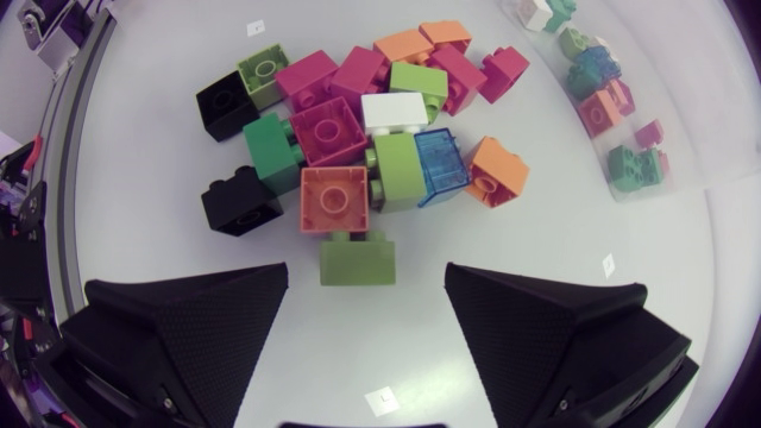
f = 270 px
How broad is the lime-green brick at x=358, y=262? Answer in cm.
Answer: 1.8 centimetres
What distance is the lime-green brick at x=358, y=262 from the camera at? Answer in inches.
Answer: Estimated at 4.3 inches.
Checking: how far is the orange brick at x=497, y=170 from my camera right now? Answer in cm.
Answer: Somewhere near 12.4 centimetres.
